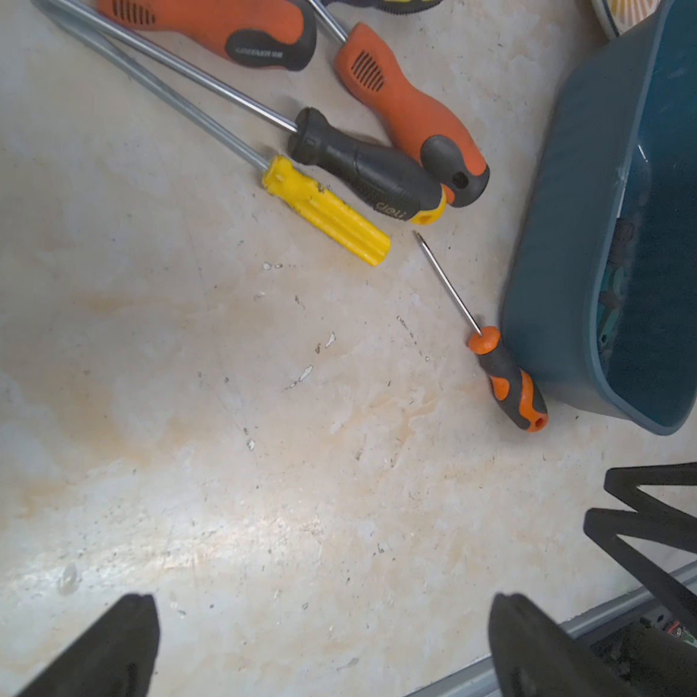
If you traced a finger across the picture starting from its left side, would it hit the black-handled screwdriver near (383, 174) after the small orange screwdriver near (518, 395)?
no
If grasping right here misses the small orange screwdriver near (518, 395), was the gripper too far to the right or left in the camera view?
left
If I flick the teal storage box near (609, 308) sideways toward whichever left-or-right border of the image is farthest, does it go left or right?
left
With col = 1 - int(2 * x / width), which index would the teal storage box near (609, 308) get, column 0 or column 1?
column 0
